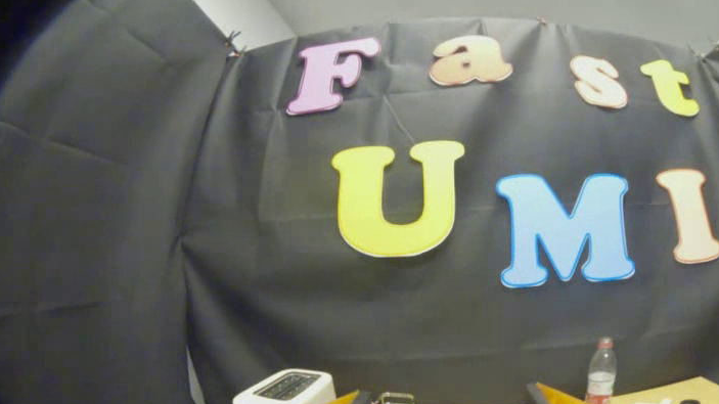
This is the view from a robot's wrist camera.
**What's the camera's distance to the surface at [217, 386]? [millimeters] Just the number.**
833

**Is the surface at [431, 71] nearer the camera than the surface at [592, 211], or is it the reverse?**
surface at [592, 211]

**How far is the surface at [351, 32] from me, looking through this camera? [millimeters] Just the number.**
1135

**Estimate the real-world distance between the surface at [355, 107] and the surface at [531, 142]. [millimeters] Just the number.**
542

**From where the camera stands, is the surface at [531, 142] or the surface at [603, 269] closer?**
surface at [603, 269]

**How far away from the viewer does the surface at [355, 107] sit? [millimeters] Just the number.**
1001

**How far is the surface at [217, 386] located from the surface at [603, 269]? [millimeters] Just the number.**
1231

